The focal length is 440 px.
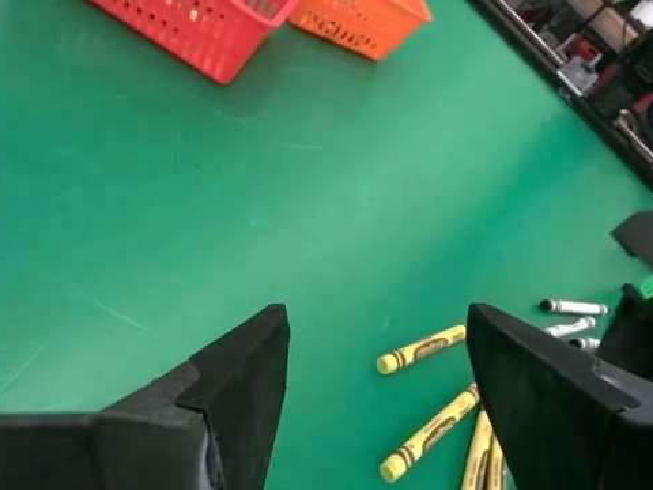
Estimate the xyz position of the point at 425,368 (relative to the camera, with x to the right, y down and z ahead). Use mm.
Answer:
(51, 63, 224)

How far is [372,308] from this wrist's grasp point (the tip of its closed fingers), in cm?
11.9

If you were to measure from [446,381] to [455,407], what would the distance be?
0.018 metres

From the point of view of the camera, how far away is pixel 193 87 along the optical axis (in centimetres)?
24.8

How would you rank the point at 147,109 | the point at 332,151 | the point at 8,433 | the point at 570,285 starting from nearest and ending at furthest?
1. the point at 8,433
2. the point at 147,109
3. the point at 332,151
4. the point at 570,285

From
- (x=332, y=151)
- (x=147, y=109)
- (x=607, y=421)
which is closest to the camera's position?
(x=607, y=421)

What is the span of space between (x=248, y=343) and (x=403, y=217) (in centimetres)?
21.7

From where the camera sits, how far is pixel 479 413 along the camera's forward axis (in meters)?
0.222

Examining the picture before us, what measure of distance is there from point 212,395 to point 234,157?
18.8 centimetres

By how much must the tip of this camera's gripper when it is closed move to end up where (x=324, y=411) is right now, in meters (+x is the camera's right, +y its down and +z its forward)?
(-0.014, 0.049, 0.072)

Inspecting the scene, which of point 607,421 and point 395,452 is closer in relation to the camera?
point 607,421

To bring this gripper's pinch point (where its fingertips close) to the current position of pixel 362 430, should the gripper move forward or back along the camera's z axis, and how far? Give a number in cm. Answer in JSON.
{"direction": "forward", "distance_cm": 7.6}

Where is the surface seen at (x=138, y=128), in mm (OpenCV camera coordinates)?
(-90, -55, 212)

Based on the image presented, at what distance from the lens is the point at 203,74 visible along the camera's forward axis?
0.850ft

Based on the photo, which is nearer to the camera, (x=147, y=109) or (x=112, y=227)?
(x=112, y=227)

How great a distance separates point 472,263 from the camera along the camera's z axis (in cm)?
29.9

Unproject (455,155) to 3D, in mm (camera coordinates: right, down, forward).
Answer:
(110, -76, 373)

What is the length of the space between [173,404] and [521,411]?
2.37 inches

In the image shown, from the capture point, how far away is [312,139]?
0.919 feet

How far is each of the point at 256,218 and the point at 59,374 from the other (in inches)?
4.29

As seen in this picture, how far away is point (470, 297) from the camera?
0.909 ft

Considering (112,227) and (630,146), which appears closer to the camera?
(112,227)

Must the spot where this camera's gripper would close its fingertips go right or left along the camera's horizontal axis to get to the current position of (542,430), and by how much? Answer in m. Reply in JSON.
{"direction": "right", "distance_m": 0.024}

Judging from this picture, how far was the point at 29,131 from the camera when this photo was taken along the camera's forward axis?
0.182 m

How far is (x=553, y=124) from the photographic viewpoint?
569mm

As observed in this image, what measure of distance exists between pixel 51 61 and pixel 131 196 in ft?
0.262

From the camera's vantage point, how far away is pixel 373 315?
22.5 cm
